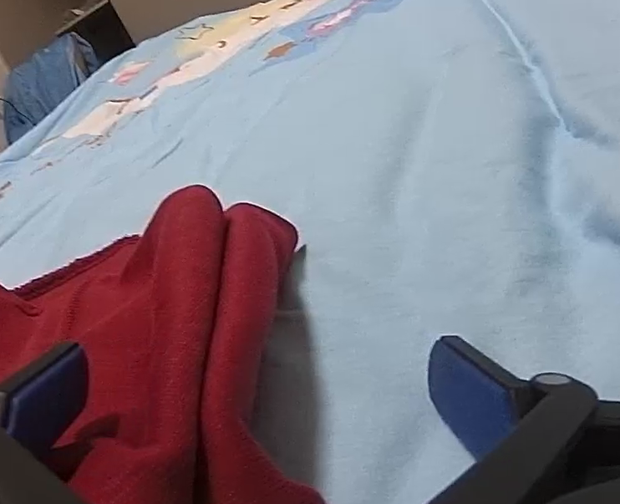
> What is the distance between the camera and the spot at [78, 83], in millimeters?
2439 millimeters.
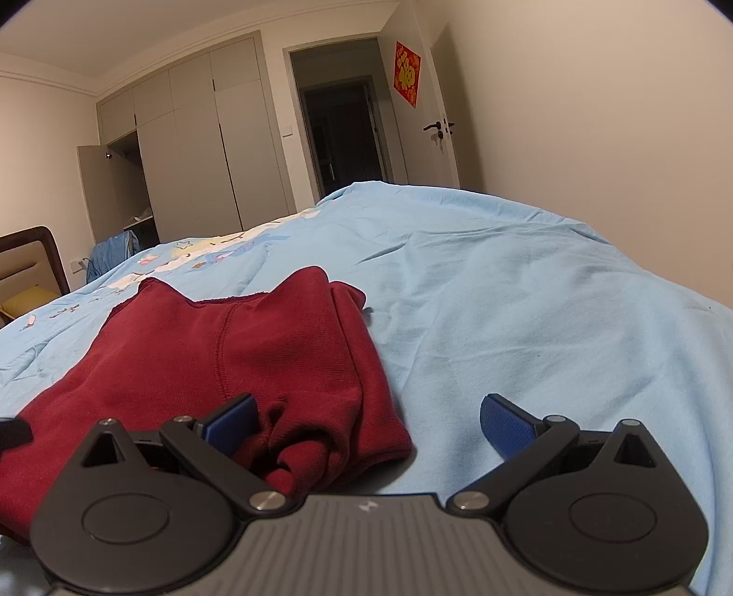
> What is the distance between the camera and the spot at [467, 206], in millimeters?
554 millimeters.
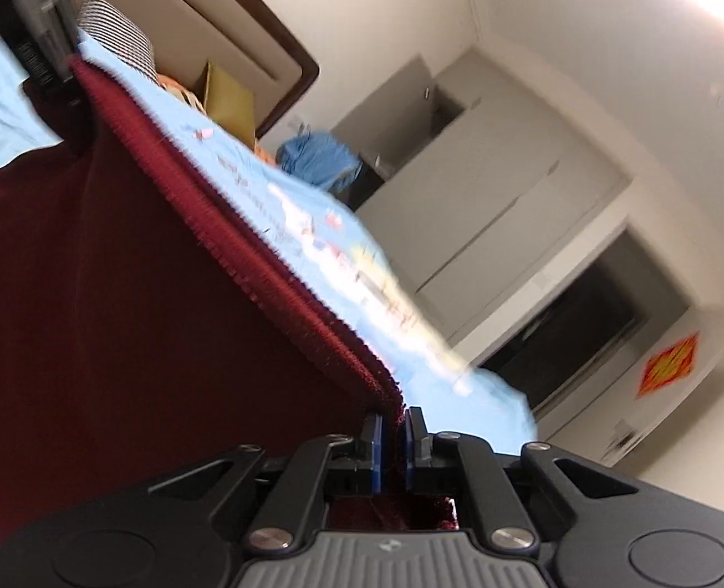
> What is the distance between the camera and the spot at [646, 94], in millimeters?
1994 millimeters.
